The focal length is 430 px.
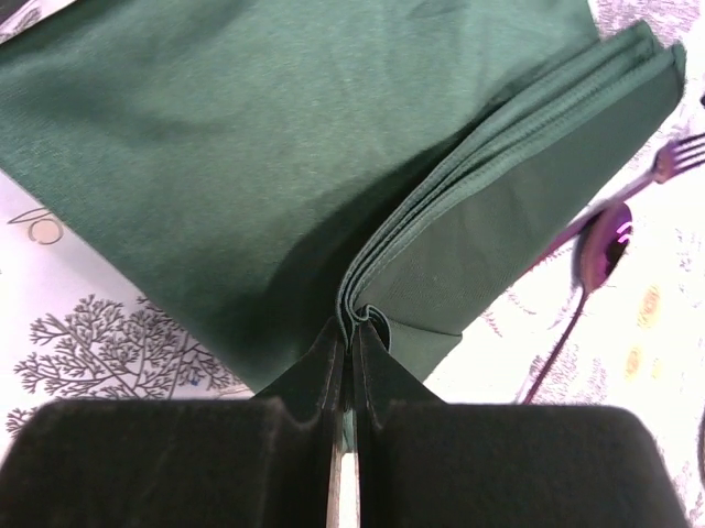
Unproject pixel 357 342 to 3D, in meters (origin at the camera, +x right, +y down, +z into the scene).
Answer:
(0.001, 0.020, 0.115)

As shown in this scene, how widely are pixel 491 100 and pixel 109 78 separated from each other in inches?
5.75

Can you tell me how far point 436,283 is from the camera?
172mm

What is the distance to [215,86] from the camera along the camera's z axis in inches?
5.16

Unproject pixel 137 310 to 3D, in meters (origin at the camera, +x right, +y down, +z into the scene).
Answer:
(-0.066, 0.013, 0.132)

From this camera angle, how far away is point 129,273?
0.422ft

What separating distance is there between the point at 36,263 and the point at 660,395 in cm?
39.5

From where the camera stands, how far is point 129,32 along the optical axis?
116mm

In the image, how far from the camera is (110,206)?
122 mm

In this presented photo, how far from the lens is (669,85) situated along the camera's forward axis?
0.730 ft

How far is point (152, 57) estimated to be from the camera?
12.1 cm

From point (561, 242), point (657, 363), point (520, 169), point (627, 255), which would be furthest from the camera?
point (657, 363)

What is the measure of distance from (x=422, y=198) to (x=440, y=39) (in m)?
0.07

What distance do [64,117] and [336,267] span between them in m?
0.09

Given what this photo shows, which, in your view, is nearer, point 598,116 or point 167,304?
point 167,304

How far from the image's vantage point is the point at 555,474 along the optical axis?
0.03 metres

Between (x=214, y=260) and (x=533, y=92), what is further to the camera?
(x=533, y=92)

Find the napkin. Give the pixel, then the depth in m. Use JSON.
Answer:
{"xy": [253, 143], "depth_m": 0.140}
